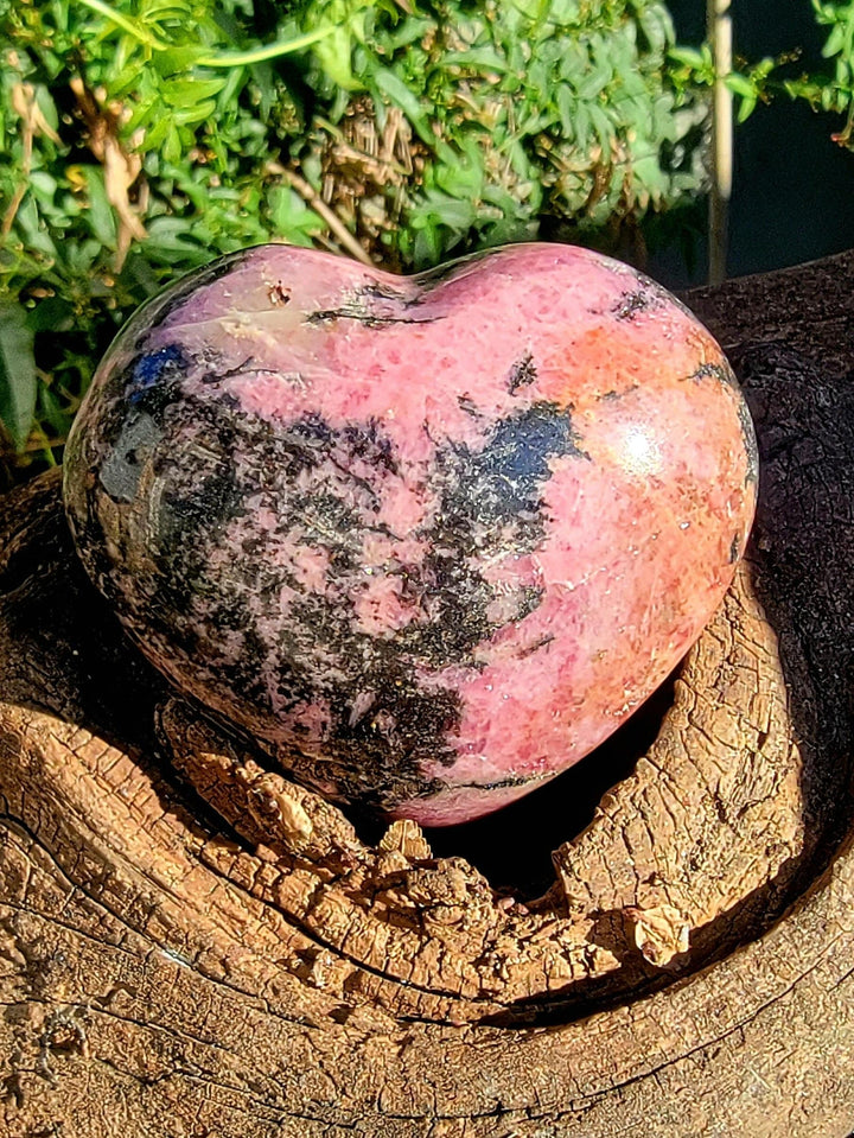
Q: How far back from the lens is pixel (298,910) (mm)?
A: Approximately 261 millimeters.
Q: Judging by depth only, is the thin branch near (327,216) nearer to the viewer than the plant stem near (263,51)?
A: No.
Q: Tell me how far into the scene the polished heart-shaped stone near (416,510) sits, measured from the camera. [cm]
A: Roughly 23.9 centimeters.
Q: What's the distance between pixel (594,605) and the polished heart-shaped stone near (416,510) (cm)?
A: Around 2.8 centimeters, point to point.
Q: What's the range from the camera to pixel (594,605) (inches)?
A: It's about 9.7 inches away.
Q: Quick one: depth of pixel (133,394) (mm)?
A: That's 247 millimeters.
